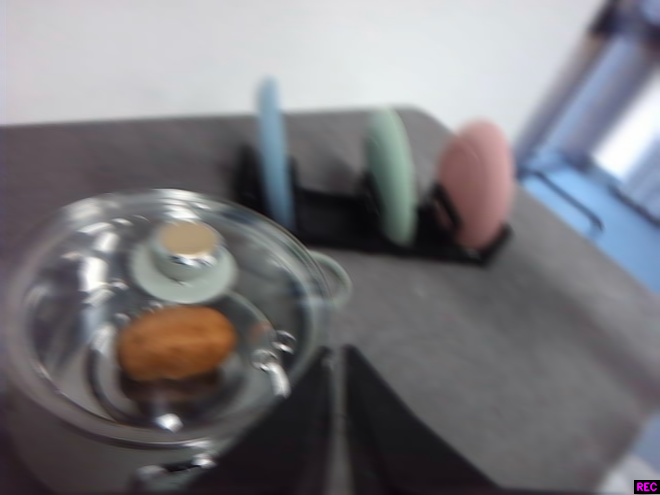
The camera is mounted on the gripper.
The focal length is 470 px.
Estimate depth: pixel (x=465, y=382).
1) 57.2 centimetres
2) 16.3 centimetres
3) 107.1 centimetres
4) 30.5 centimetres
1
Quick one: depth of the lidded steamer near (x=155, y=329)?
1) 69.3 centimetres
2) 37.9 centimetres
2
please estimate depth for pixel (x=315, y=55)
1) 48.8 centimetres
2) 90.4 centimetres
2
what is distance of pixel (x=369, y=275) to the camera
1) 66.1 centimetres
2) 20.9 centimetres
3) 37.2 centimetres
1
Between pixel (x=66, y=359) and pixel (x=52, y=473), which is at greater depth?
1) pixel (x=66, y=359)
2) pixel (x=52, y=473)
1
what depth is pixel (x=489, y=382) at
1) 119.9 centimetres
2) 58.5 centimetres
2
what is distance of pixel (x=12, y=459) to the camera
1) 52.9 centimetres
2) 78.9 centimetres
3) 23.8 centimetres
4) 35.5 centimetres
4
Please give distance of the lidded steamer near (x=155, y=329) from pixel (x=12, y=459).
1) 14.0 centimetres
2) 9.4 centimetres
1
